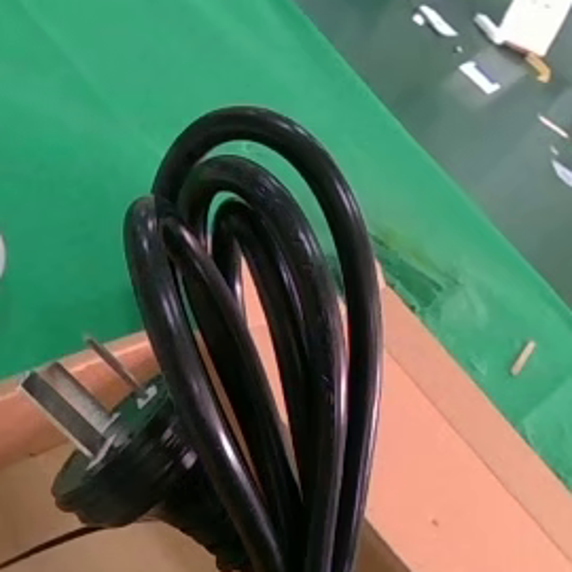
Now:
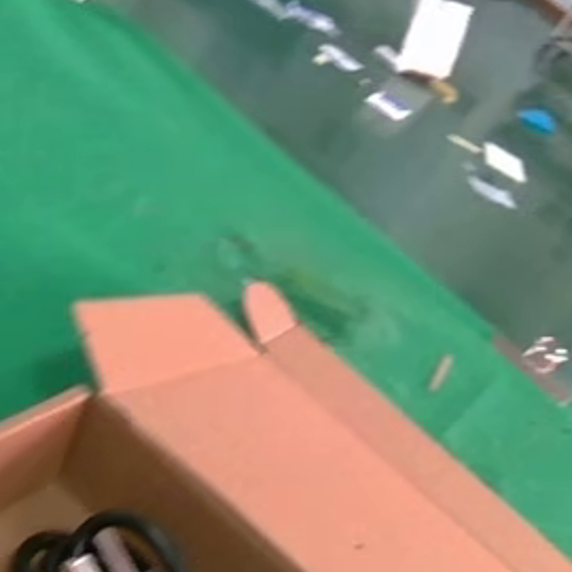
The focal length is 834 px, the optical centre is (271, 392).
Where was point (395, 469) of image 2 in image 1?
[470, 448]
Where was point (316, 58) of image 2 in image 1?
[415, 18]
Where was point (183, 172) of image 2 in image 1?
[287, 116]
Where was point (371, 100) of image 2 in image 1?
[463, 69]
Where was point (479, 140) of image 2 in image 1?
[568, 125]
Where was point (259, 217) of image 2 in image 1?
[359, 172]
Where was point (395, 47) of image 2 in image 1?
[495, 17]
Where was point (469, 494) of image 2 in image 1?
[540, 485]
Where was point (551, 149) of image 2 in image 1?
out of view
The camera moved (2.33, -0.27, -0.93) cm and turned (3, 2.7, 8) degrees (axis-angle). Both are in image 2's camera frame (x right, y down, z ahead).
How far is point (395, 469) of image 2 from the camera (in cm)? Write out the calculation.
Same point in image 1: (470, 448)
Lens distortion: small
Corrected for the turn = (470, 448) rotated by (-3, -2.7, -8) degrees = (439, 466)
Shift in x = 439 − 395 = 44 px
Pixels from centre = 439 − 271 = 168 px
Depth = (focal length × move right − pixels from centre × move ahead) / shift = (834 × 2.33 − 168 × (-0.93)) / 44 = (1943.22 − (-156.24)) / 44 = 2099.46 / 44 = 47.7 cm
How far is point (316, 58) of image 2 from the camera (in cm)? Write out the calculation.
Same point in image 1: (415, 18)
Lens distortion: small
Corrected for the turn = (415, 18) rotated by (-3, -2.7, -8) degrees = (323, 58)
Shift in x = 323 − 316 = 7 px, too small to triangulate
Depth ≈ 352.9 cm
